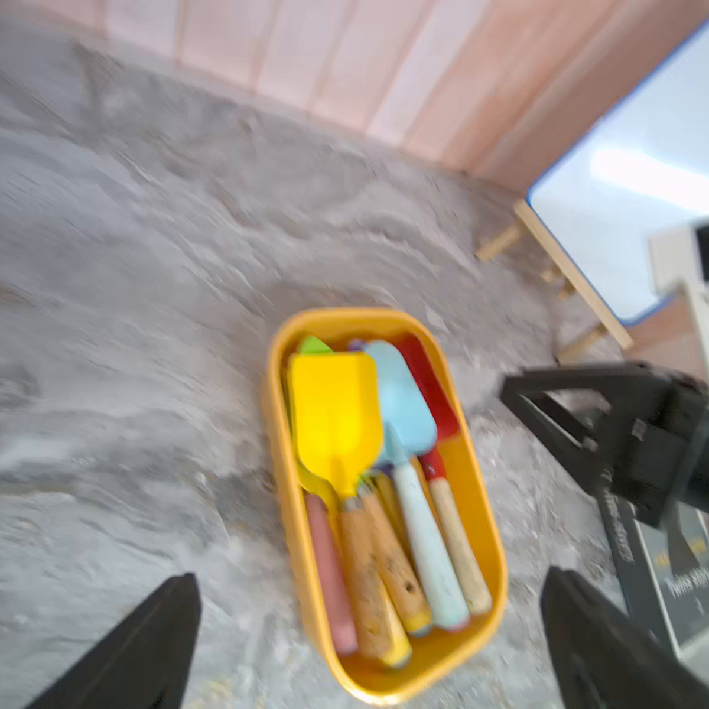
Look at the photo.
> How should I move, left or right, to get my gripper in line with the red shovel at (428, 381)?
right
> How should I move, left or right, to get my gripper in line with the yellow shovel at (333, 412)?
left
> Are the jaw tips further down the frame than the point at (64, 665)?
no
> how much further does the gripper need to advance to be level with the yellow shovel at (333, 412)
17.9 centimeters
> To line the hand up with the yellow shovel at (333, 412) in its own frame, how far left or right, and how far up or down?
left: 2.7 centimeters, down: 7.2 centimeters
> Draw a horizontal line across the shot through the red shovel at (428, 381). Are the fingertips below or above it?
below
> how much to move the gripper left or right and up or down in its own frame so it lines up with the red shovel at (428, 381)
right: 4.9 centimeters, down: 7.8 centimeters
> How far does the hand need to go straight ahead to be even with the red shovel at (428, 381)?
23.2 centimeters
